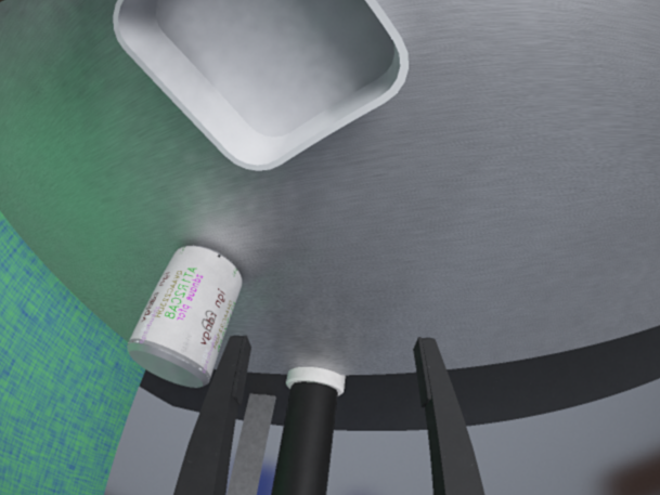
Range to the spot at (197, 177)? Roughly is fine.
About 211 mm.
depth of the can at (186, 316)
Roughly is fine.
215 mm, roughly.
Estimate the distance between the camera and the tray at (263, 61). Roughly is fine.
Around 146 mm.
